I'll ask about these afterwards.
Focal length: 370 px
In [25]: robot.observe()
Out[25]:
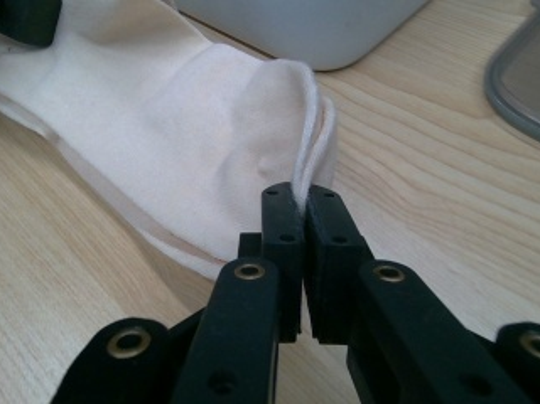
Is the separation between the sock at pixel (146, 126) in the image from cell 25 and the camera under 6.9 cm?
no
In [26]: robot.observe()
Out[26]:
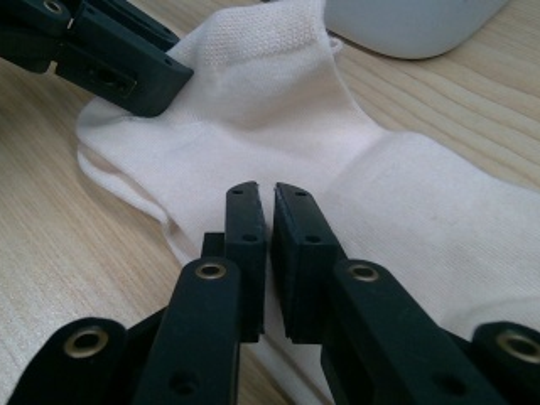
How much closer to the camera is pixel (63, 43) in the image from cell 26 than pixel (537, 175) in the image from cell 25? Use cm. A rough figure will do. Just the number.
5
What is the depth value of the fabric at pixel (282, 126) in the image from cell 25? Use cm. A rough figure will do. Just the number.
13
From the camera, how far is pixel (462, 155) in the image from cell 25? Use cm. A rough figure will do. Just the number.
16
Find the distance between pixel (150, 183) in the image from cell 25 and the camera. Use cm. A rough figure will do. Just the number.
13
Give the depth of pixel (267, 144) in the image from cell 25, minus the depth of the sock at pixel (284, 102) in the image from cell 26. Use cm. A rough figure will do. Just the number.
2
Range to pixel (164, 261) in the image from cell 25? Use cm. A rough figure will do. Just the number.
13
